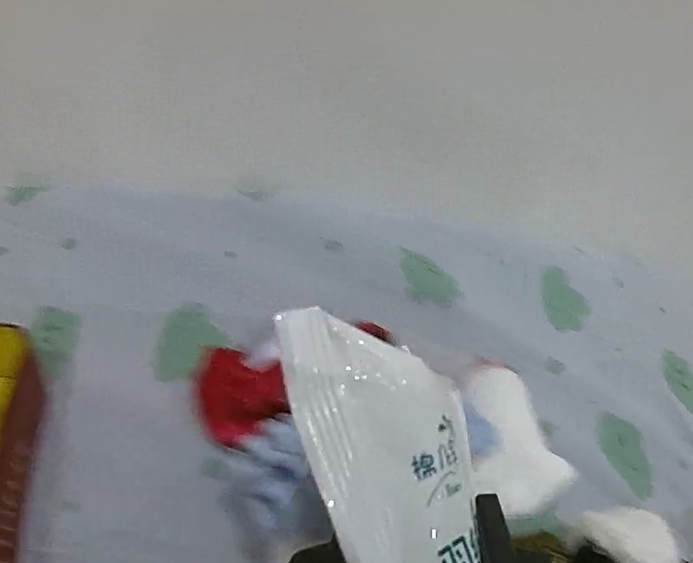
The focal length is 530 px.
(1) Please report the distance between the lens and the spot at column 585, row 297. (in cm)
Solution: Roughly 42.6 cm.
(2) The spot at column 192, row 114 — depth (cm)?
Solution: Roughly 38.5 cm.
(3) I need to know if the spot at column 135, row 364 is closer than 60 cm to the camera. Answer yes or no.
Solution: Yes.
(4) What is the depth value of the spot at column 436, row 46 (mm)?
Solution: Roughly 356 mm.
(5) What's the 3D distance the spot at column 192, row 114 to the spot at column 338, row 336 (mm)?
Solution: Roughly 354 mm.
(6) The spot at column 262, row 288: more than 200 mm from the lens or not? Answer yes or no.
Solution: Yes.
